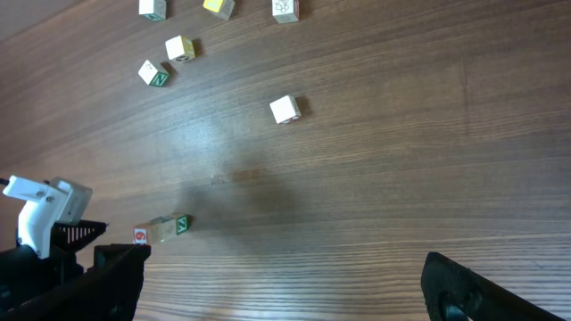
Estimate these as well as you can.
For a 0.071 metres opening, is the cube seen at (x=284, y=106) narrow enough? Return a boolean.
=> true
